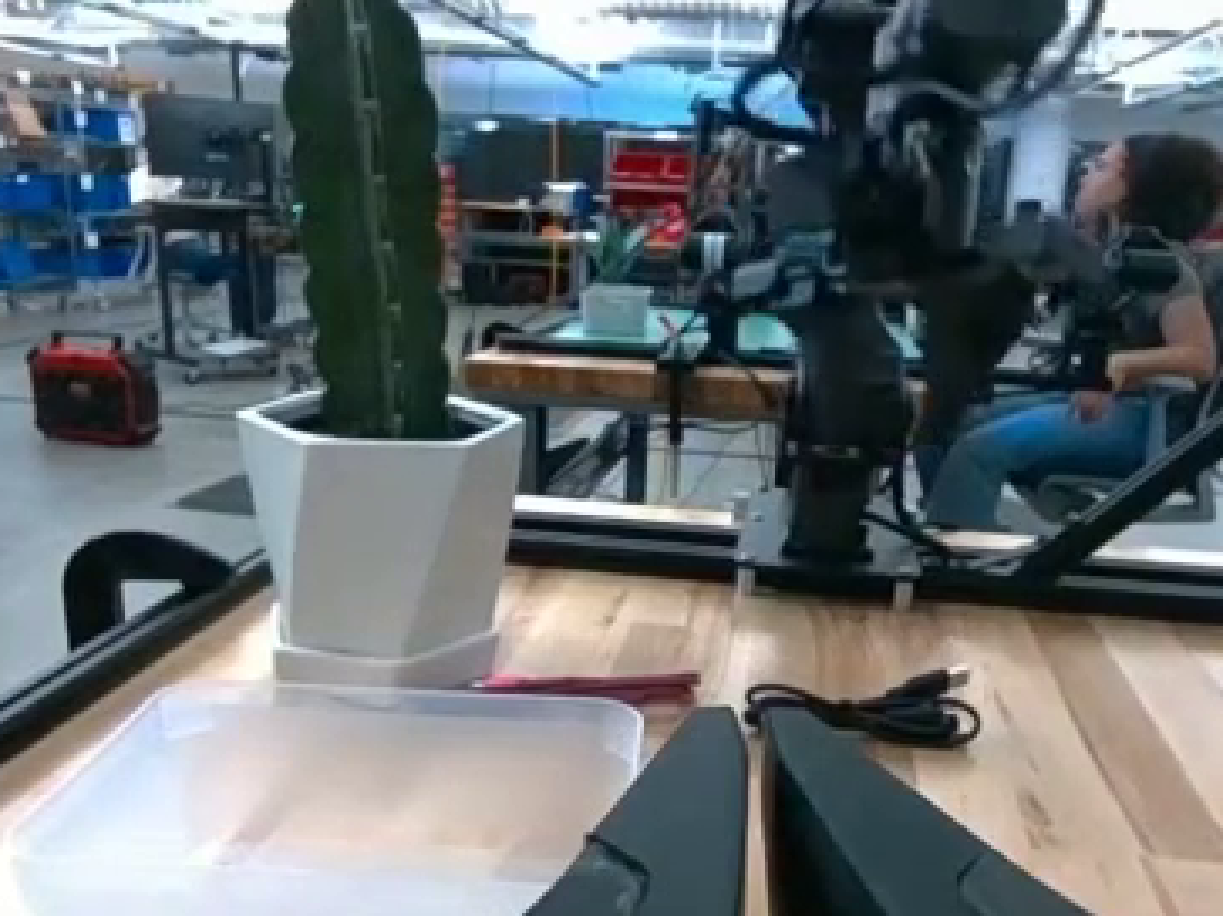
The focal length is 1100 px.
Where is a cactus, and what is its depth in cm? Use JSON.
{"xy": [358, 106], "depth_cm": 50.9}
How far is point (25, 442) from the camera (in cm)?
441.2
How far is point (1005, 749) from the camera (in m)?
0.556
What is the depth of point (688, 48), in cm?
459.5
